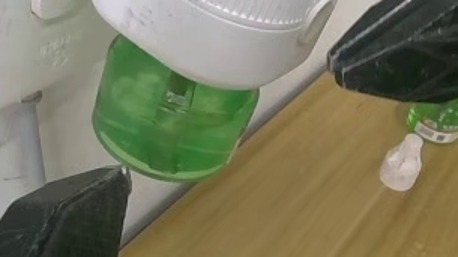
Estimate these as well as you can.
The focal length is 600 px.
Should the camera swing left or right to carry the small white cap at pixel column 401, row 161 away from the centre of the view?
Answer: left
With pixel columns counted from the left edge, is the small white cap at pixel column 401, row 161's column minus the centre column negative or positive?
Answer: positive
